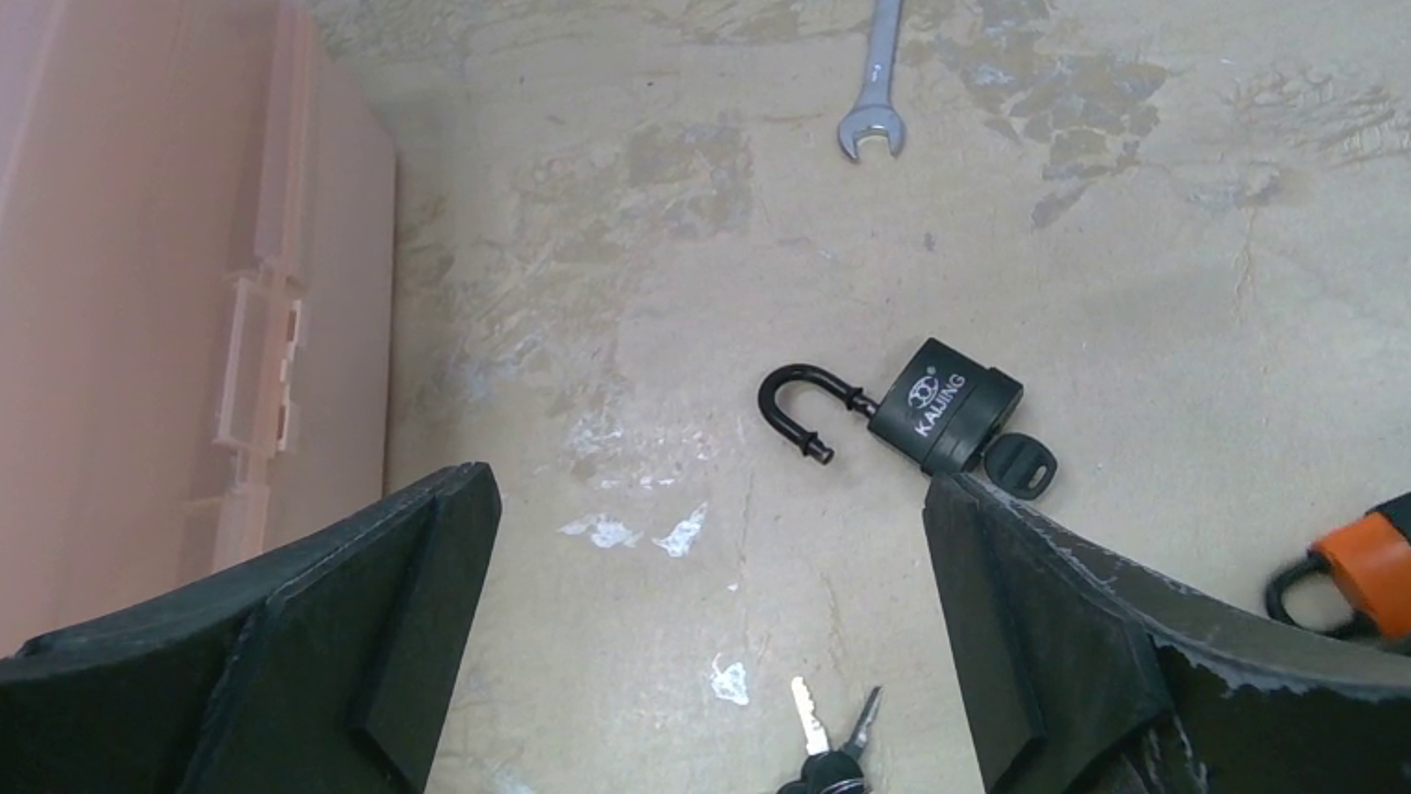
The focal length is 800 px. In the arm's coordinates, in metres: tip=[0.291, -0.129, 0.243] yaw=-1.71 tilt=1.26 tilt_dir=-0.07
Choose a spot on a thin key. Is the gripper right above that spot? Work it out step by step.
Thin key: pixel (818, 746)
Going straight down, the gripper lands at: (837, 614)
Error right in the picture ≈ -0.011 m
Error up in the picture ≈ -0.054 m
Picture right, in the arm's axes = (cos(yaw), sin(yaw)) = (cos(-1.71), sin(-1.71)) = (-0.139, -0.990)
Picture up, in the arm's axes = (-sin(yaw), cos(yaw)) = (0.990, -0.139)
Move = error right · picture right + error up · picture up = -0.011 · (-0.139, -0.990) + (-0.054) · (0.990, -0.139) = (-0.052, 0.018) m
Target = tip + move = (0.291, -0.129) + (-0.052, 0.018) = (0.239, -0.111) m
Distance to move = √((-0.052)² + 0.018²) = 0.055 m
Lined up (within 0.02 m)? 0.055 ≥ 0.02, so no
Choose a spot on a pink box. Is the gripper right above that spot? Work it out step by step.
Pink box: pixel (175, 158)
Going straight down, the gripper lands at: (837, 614)
Error right in the picture ≈ -0.235 m
Error up in the picture ≈ 0.158 m
Picture right, in the arm's axes = (cos(yaw), sin(yaw)) = (cos(-1.71), sin(-1.71)) = (-0.139, -0.990)
Picture up, in the arm's axes = (-sin(yaw), cos(yaw)) = (0.990, -0.139)
Move = error right · picture right + error up · picture up = -0.235 · (-0.139, -0.990) + 0.158 · (0.990, -0.139) = (0.189, 0.211) m
Target = tip + move = (0.291, -0.129) + (0.189, 0.211) = (0.480, 0.082) m
Distance to move = √(0.189² + 0.211²) = 0.283 m
Lined up (within 0.02 m)? 0.283 ≥ 0.02, so no
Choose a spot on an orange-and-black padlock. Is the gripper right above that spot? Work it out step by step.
Orange-and-black padlock: pixel (1385, 557)
Going straight down, the gripper lands at: (837, 614)
Error right in the picture ≈ 0.213 m
Error up in the picture ≈ 0.013 m
Picture right, in the arm's axes = (cos(yaw), sin(yaw)) = (cos(-1.71), sin(-1.71)) = (-0.139, -0.990)
Picture up, in the arm's axes = (-sin(yaw), cos(yaw)) = (0.990, -0.139)
Move = error right · picture right + error up · picture up = 0.213 · (-0.139, -0.990) + 0.013 · (0.990, -0.139) = (-0.017, -0.213) m
Target = tip + move = (0.291, -0.129) + (-0.017, -0.213) = (0.274, -0.342) m
Distance to move = √((-0.017)² + (-0.213)²) = 0.214 m
Lined up (within 0.02 m)? 0.214 ≥ 0.02, so no
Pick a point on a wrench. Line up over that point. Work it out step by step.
Wrench: pixel (874, 117)
Going straight down, the gripper lands at: (837, 614)
Error right in the picture ≈ 0.034 m
Error up in the picture ≈ 0.258 m
Picture right, in the arm's axes = (cos(yaw), sin(yaw)) = (cos(-1.71), sin(-1.71)) = (-0.139, -0.990)
Picture up, in the arm's axes = (-sin(yaw), cos(yaw)) = (0.990, -0.139)
Move = error right · picture right + error up · picture up = 0.034 · (-0.139, -0.990) + 0.258 · (0.990, -0.139) = (0.251, -0.070) m
Target = tip + move = (0.291, -0.129) + (0.251, -0.070) = (0.542, -0.199) m
Distance to move = √(0.251² + (-0.070)²) = 0.261 m
Already lined up (within 0.02 m)? 0.261 ≥ 0.02, so no
